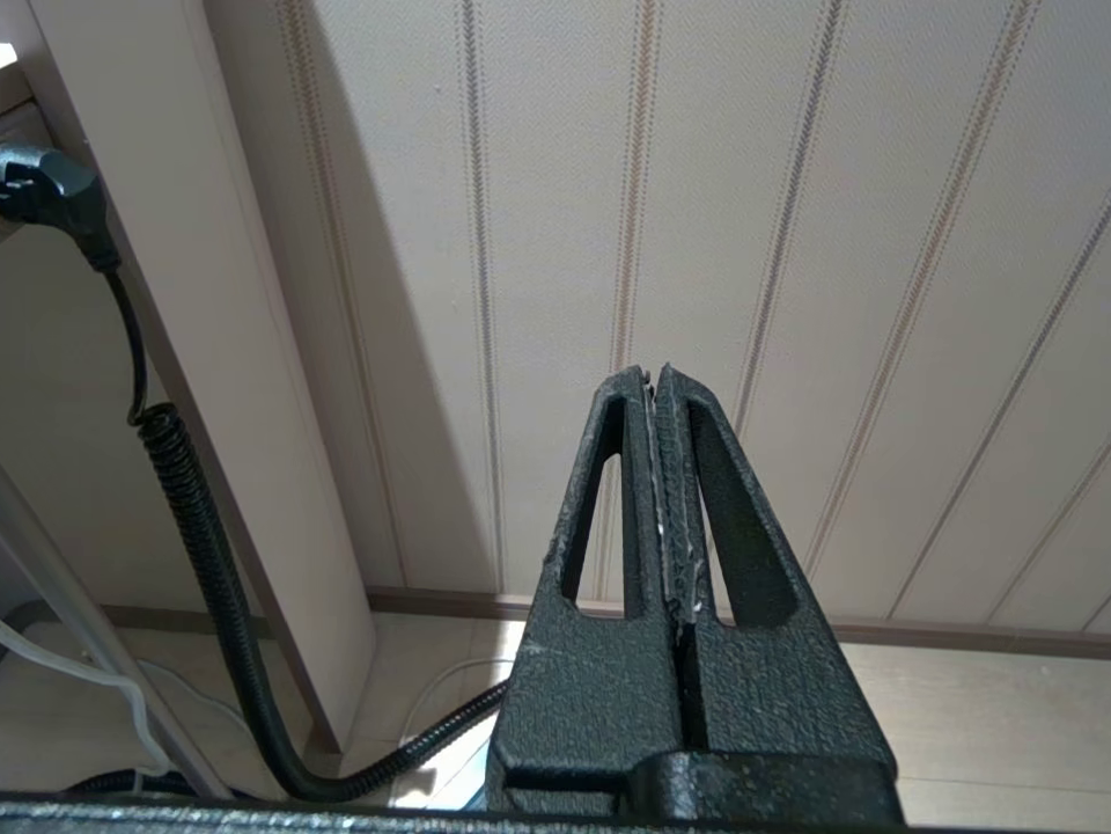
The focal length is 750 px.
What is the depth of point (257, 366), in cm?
56.6
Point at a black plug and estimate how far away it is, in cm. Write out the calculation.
Position in the image: (44, 189)
Edges: (45, 225), (79, 164)
Apparent size = √((79 - 45)² + (225 - 164)²) = 70 px
Actual size ≈ 3.3 cm
Depth = focal length × actual size / apparent size = 750 × 3.3 / 70 = 35.4 cm
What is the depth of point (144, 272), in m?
0.414
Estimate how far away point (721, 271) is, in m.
0.585
